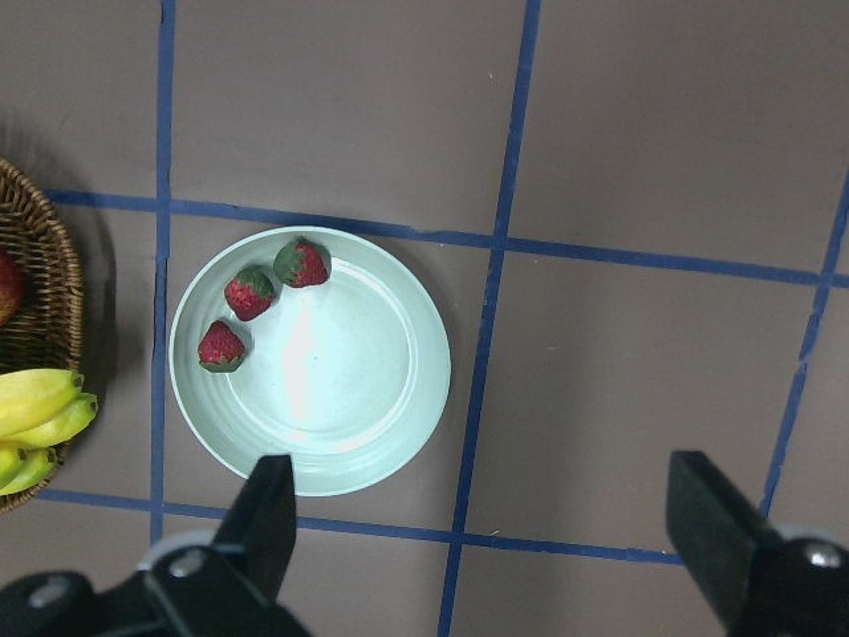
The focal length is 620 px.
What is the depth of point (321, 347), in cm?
44.7
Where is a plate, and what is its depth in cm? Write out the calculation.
Position in the image: (358, 385)
Edges: (176, 314), (444, 406)
Size in the image = √((444 − 176)² + (406 − 314)²) = 283 px
Physical size ≈ 19.6 cm
Depth = focal length × physical size ÷ size in the image = 620 × 19.6 ÷ 283 = 42.9 cm
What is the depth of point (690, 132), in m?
0.421
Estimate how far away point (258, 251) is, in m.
0.421
